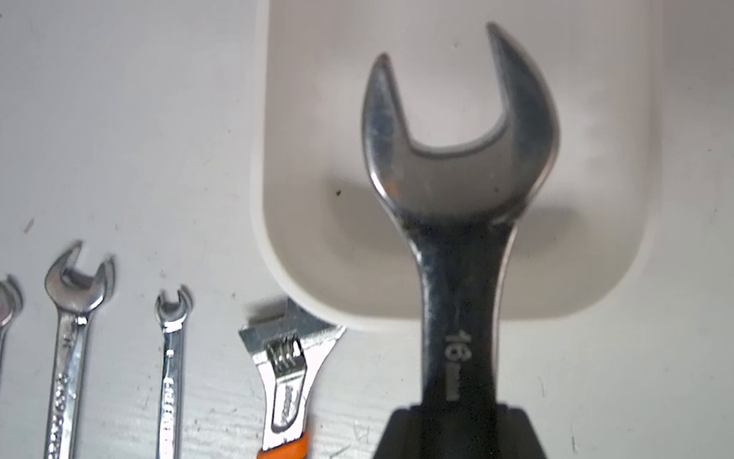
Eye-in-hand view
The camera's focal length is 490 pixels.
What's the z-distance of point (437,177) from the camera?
Approximately 90mm.
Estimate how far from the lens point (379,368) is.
Approximately 270mm.
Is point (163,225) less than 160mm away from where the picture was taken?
No.
